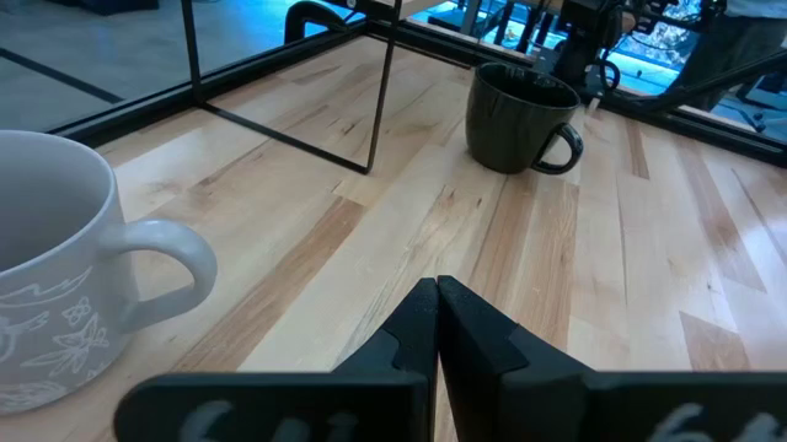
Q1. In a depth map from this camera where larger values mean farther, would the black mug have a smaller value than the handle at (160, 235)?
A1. no

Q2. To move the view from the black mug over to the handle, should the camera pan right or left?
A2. left

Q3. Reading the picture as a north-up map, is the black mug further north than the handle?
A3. yes

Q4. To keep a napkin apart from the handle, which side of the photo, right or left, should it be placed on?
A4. right

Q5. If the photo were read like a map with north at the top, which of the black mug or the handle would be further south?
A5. the handle

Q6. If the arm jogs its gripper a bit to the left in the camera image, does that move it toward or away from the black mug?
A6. away from

